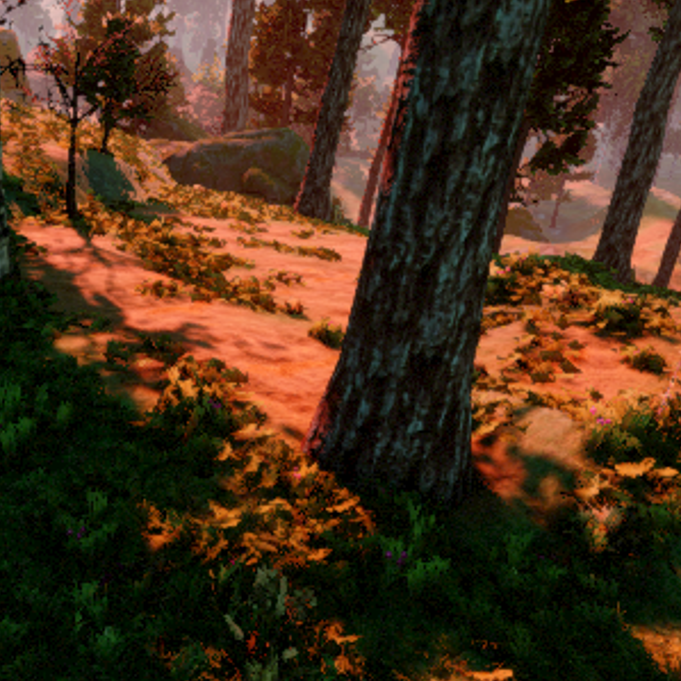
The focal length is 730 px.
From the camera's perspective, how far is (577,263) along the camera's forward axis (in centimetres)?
1958

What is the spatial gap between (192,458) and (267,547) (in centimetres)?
105

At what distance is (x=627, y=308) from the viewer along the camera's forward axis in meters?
10.8

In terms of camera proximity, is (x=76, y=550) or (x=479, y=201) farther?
(x=479, y=201)

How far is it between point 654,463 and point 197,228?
11.0 m

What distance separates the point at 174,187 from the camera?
2226 cm

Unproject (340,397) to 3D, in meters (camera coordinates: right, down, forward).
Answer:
(-0.05, 0.44, 6.14)

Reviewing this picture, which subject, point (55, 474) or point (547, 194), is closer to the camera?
point (55, 474)

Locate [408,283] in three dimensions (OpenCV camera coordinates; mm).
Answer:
(459, -443, 5563)

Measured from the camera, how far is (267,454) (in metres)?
6.39

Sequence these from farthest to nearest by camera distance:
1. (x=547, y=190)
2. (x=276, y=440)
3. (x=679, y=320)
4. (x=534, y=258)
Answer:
(x=547, y=190) > (x=534, y=258) > (x=679, y=320) > (x=276, y=440)

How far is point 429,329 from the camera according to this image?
566cm

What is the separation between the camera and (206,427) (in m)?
6.67

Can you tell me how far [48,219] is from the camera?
1256 cm

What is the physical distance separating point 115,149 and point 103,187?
5.26 meters

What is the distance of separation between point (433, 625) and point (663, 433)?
2889mm

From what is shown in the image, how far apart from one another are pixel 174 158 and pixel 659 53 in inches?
719

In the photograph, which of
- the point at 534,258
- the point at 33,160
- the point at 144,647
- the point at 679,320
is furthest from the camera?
the point at 33,160

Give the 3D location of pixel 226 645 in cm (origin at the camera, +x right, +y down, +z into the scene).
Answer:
(-71, 177, 446)

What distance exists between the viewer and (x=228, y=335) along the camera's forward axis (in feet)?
29.3

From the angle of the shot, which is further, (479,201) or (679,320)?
(679,320)

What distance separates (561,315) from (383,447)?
578 centimetres

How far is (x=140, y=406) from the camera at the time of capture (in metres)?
6.80
